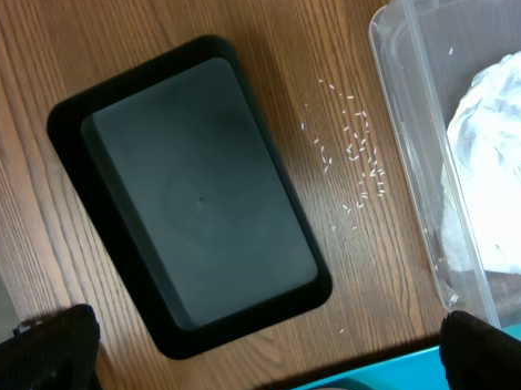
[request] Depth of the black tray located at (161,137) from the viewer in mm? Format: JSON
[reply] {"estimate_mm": 362}
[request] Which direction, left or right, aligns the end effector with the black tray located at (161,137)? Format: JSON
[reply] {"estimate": "left"}
